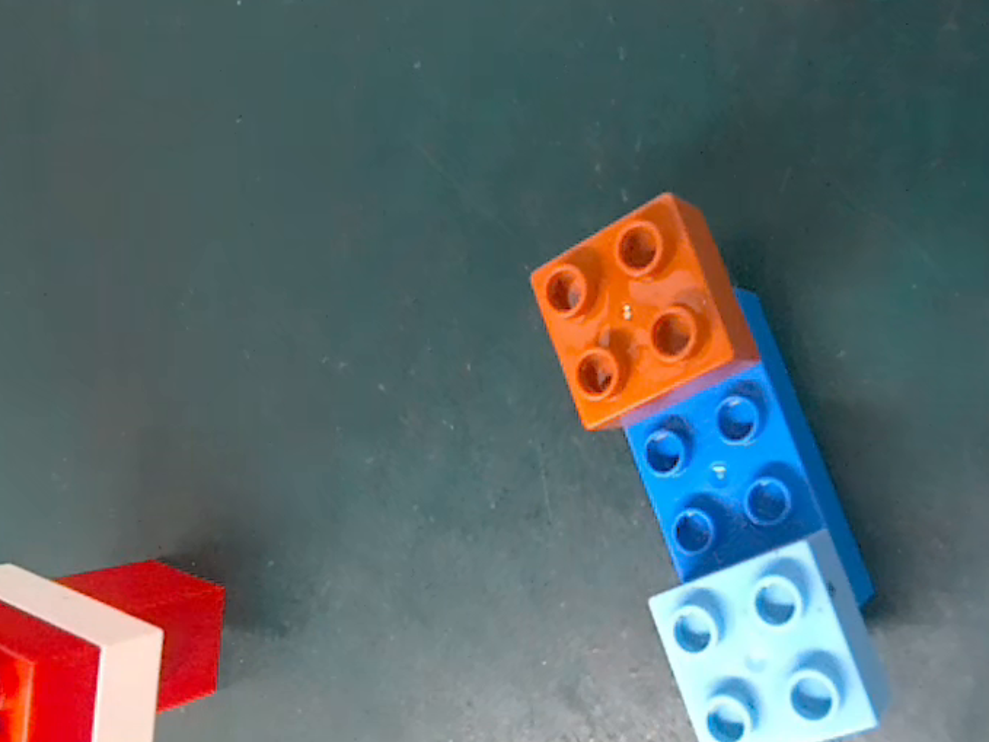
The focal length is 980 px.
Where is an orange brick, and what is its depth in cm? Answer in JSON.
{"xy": [643, 315], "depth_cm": 18.5}
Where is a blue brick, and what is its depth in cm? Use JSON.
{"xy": [768, 643], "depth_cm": 17.6}
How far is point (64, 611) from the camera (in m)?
0.255
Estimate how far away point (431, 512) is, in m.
0.256
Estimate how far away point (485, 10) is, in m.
0.240
